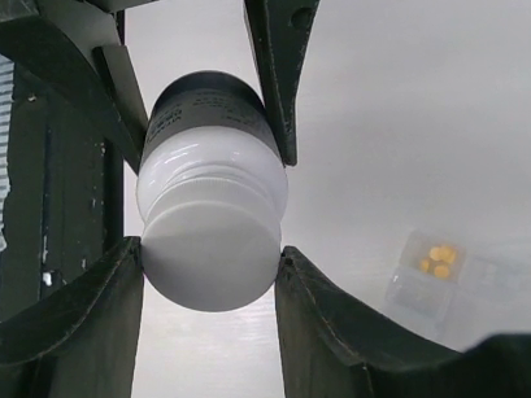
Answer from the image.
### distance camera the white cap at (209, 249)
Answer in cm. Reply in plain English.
The range from the camera to the white cap at (209, 249) is 13.6 cm.

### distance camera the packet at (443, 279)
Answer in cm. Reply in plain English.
The range from the camera to the packet at (443, 279) is 36.2 cm.

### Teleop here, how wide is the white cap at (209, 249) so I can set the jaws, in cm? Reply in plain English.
For the white cap at (209, 249), the width is 3.7 cm.

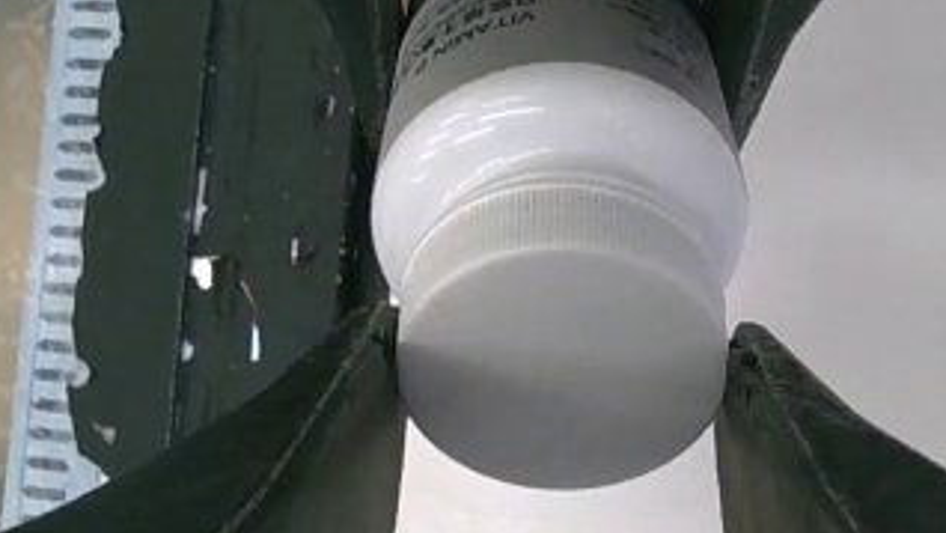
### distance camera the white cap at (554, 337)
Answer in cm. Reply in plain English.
The range from the camera to the white cap at (554, 337) is 13.1 cm.

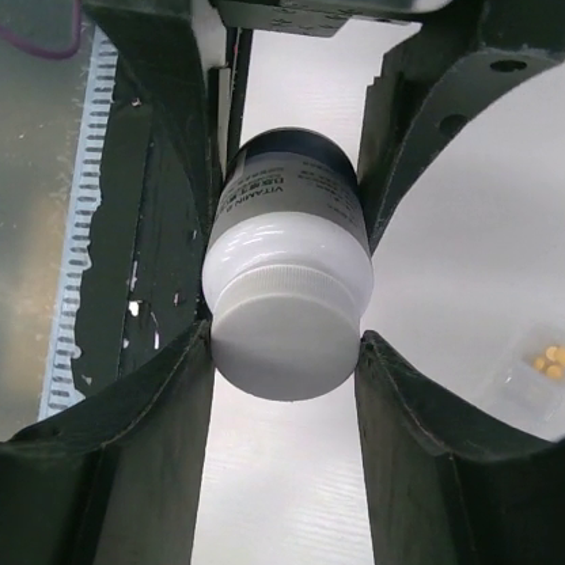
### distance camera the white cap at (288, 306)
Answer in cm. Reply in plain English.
The range from the camera to the white cap at (288, 306) is 12.9 cm.

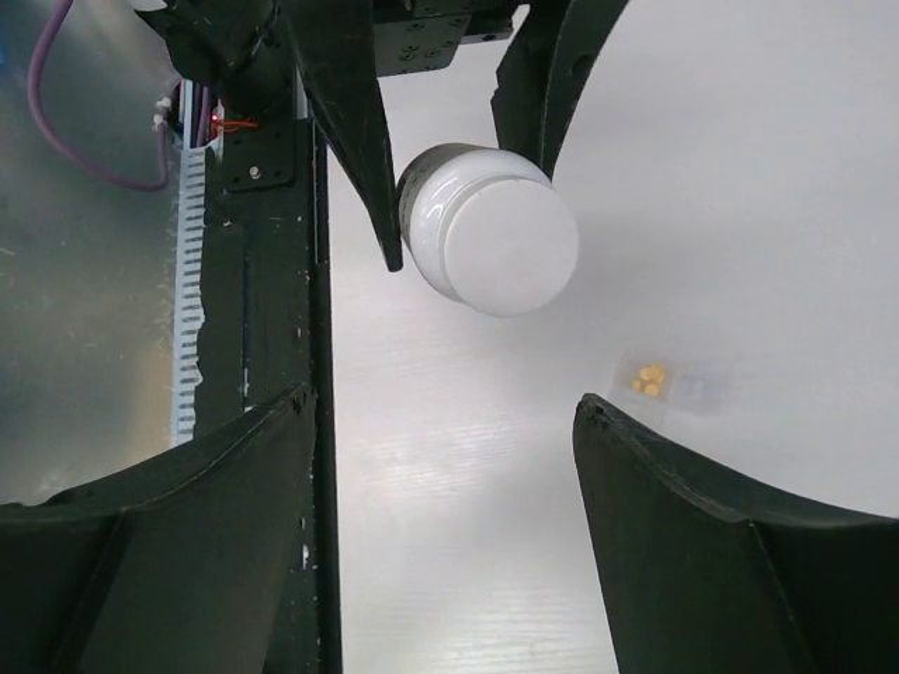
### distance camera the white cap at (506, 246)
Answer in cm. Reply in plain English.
The range from the camera to the white cap at (506, 246) is 14.8 cm.

